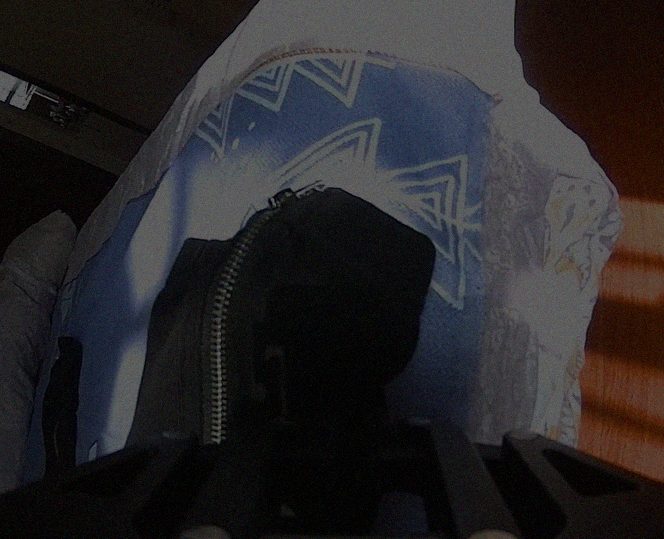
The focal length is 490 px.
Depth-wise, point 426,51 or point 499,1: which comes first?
point 426,51
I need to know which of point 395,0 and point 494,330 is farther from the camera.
point 395,0
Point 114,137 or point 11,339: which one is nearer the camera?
point 11,339
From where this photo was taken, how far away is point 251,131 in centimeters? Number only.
23.4
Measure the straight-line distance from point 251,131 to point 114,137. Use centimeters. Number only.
278.7
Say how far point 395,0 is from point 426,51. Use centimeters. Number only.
5.0
